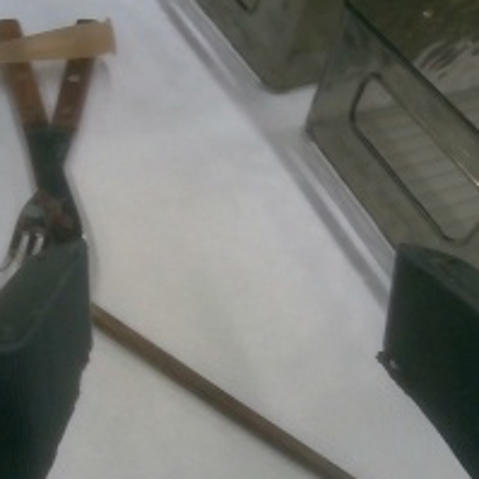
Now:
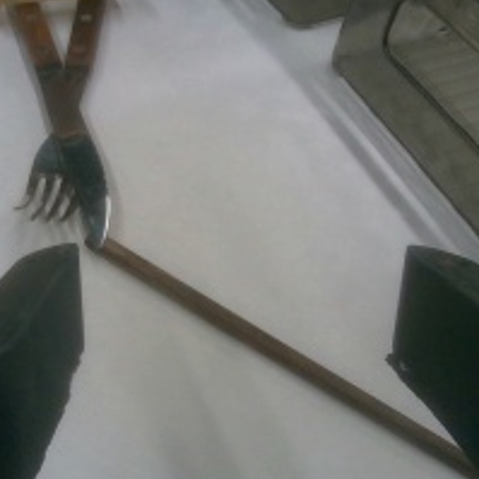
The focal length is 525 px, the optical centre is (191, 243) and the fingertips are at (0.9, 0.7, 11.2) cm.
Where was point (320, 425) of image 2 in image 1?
out of view
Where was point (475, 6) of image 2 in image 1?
[427, 93]
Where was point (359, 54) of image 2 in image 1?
[330, 121]
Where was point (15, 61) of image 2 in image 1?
[4, 118]
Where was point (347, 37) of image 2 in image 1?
[319, 105]
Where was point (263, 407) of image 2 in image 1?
[223, 467]
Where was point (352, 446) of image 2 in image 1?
out of view
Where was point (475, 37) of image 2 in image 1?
[427, 122]
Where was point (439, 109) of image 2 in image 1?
[397, 181]
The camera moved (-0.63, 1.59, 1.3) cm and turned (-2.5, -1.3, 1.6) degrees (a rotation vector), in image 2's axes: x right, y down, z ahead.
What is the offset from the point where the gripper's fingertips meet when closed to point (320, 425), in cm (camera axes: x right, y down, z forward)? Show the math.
In image 1: out of view, so can't triangulate
Depth by eye ≈ 17.2 cm
Right of the camera = (x - centre x) × depth / focal length = (320 - 191) × 17.2 / 525 = 4.2 cm
Down from the camera = (y - centre y) × depth / focal length = (425 - 243) × 17.2 / 525 = 6.0 cm
Offset = (right, down, depth) - fingertips = (4.2, 6.0, 17.2) - (0.9, 0.7, 11.2) = (3.3, 5.3, 6.0) cm
Would the fingertips close on that exact spot? no
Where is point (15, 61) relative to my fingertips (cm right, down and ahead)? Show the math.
In image 1: (4, 118)
Lens distortion: small
Without the rotation = (4, 118) rotated by (2.5, 1.3, -1.6) degrees = (12, 100)
Disparity in y = 100 - 61 = 39 px
Pixels from centre = 100 - 243 = -143 px
Depth = (focal length × move down - pixels from centre × move ahead) / disparity = (525 × 1.59 - (-143) × 1.3) / 39 = (834.75 - (-185.9)) / 39 = 1020.65 / 39 = 26.2 cm
Right of the camera = (x - centre x) × depth / focal length = (15 - 191) × 26.2 / 525 = -8.8 cm
Down from the camera = (y - centre y) × depth / focal length = (61 - 243) × 26.2 / 525 = -9.1 cm
Offset = (right, down, depth) - fingertips = (-8.8, -9.1, 26.2) - (0.9, 0.7, 11.2) = (-9.7, -9.8, 15.0) cm
Would the fingertips close on that exact spot? no
